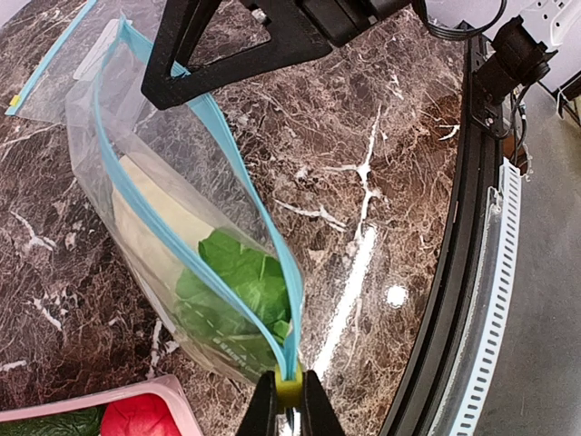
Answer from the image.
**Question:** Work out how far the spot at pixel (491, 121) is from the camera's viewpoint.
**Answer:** 371 mm

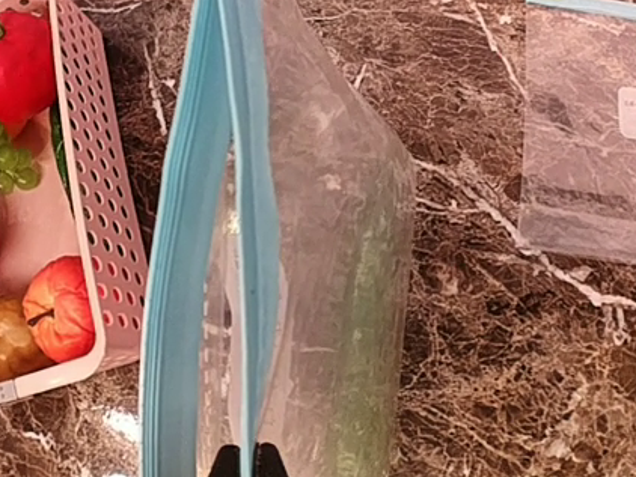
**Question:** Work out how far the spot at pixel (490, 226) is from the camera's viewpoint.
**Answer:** 281 mm

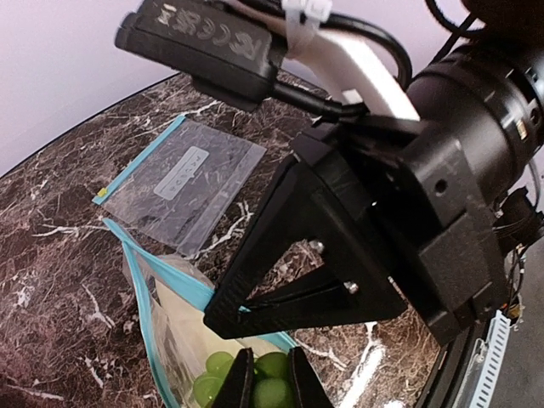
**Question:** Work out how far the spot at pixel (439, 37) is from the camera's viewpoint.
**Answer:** 459 mm

